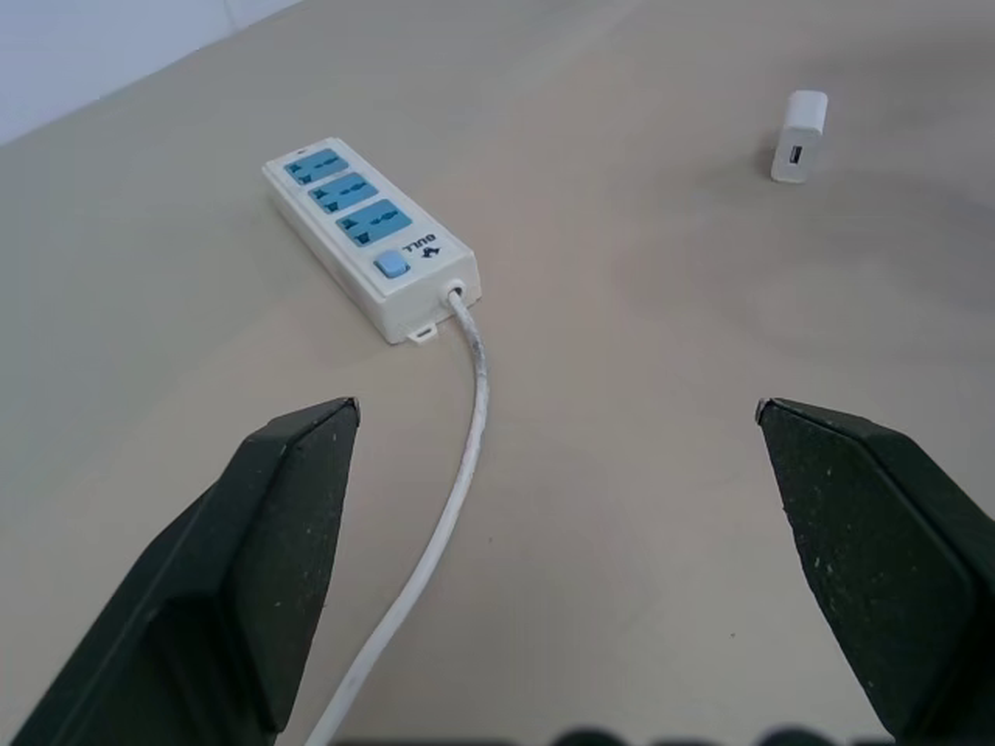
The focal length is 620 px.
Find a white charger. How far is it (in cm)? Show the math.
Pixel: (802, 128)
Edges: (788, 182), (813, 91)
Apparent span = √((813 - 788)² + (182 - 91)²) = 94 px
Real span ≈ 5.8 cm
Distance = focal length · real span / apparent span = 620 · 5.8 / 94 = 38.3 cm
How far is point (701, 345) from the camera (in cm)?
29.0
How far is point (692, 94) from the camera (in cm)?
44.3
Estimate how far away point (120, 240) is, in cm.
38.7
